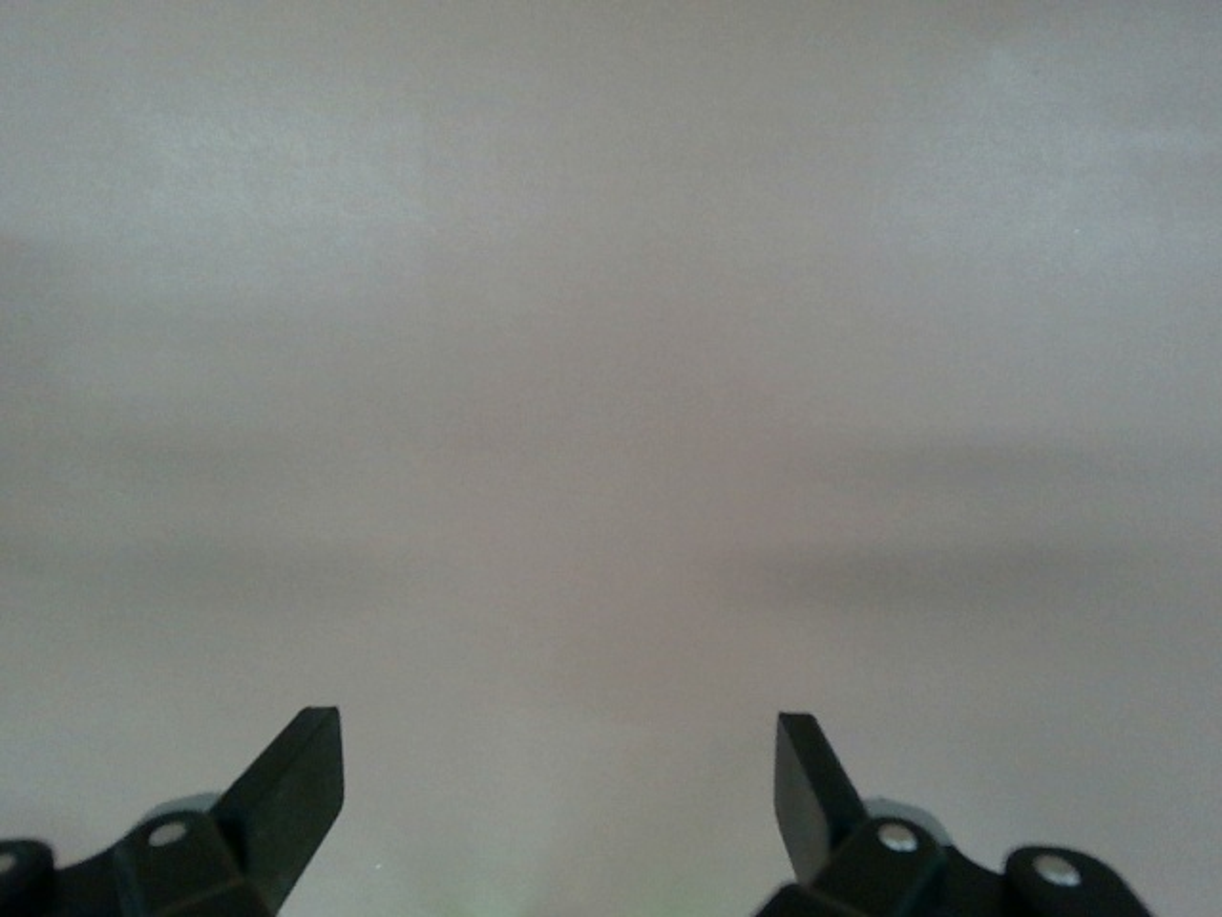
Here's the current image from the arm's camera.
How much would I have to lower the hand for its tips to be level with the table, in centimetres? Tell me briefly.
The drop is 34.8 cm.
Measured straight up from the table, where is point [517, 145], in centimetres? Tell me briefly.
It's 0.0 cm up.
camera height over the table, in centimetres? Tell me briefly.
It's 49.6 cm up.
